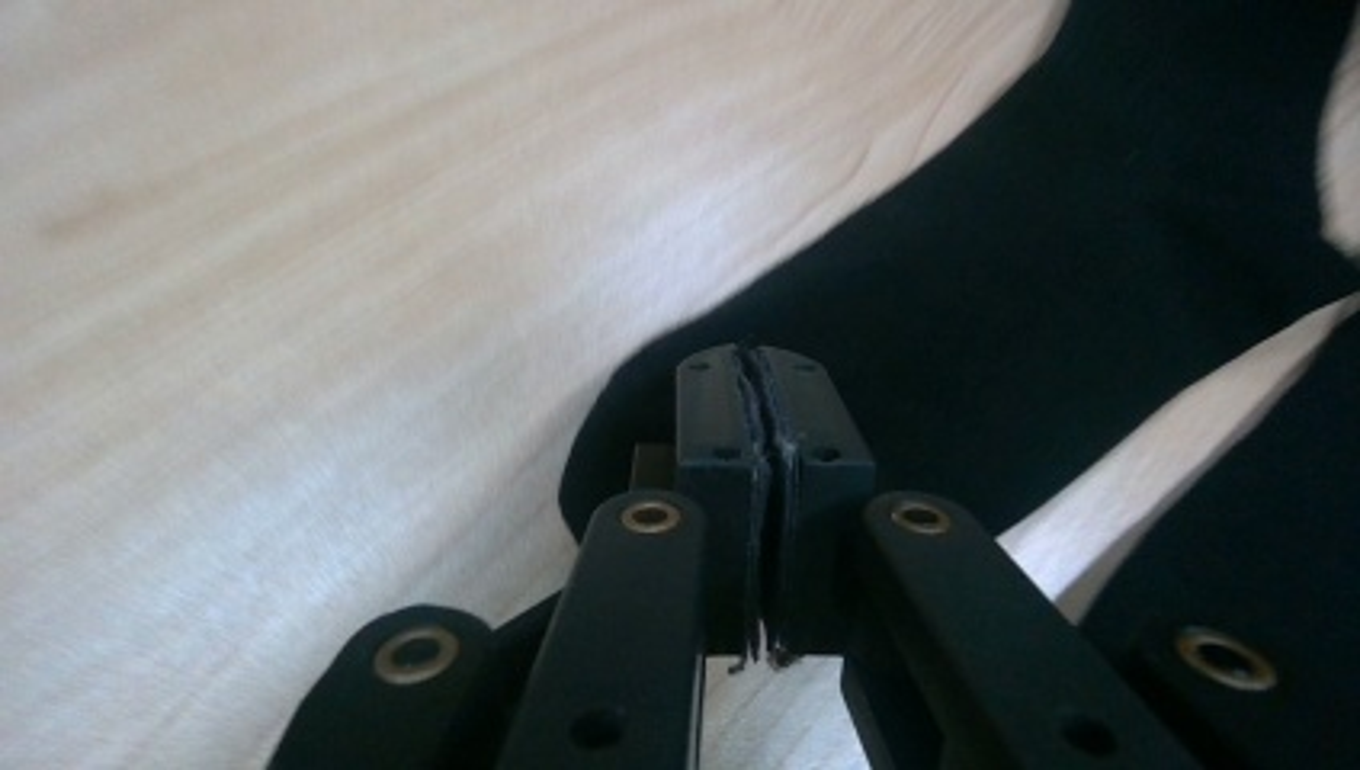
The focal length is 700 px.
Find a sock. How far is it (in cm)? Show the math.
Position in the image: (1088, 255)
Edges: (905, 184), (1094, 459)
Apparent span = √((1094 - 905)² + (459 - 184)²) = 334 px
Actual span ≈ 7.4 cm
Distance from the camera = focal length × actual span / apparent span = 700 × 7.4 / 334 = 15.5 cm
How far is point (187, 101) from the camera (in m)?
0.155
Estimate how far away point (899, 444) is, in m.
0.132
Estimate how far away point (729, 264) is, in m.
0.152
